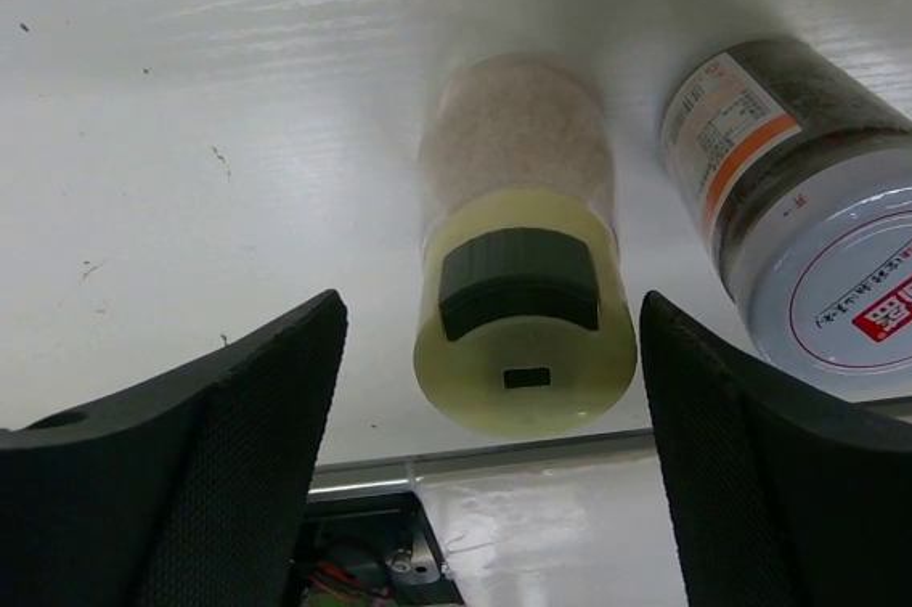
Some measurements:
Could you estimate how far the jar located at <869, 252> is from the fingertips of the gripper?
about 8.3 centimetres
